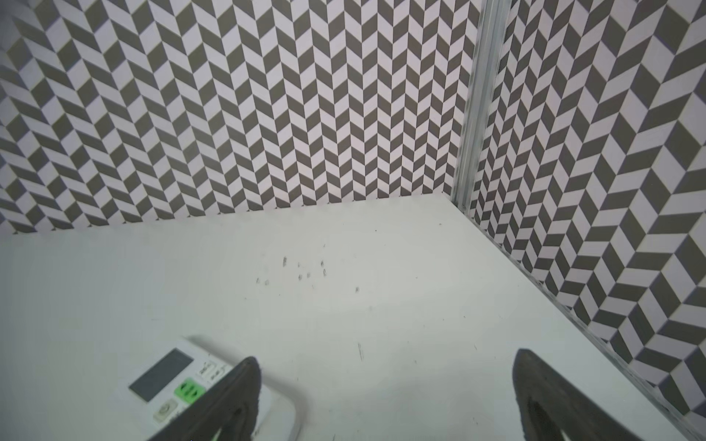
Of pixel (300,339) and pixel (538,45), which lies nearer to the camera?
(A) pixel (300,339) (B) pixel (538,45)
A
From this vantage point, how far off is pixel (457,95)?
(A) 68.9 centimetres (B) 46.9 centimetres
B
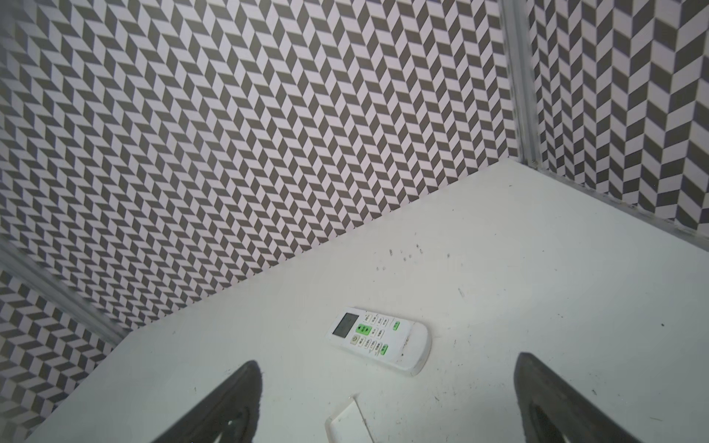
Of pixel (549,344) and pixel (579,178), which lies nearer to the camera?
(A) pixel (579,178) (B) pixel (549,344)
B
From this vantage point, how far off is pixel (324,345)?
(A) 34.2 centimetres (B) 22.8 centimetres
A
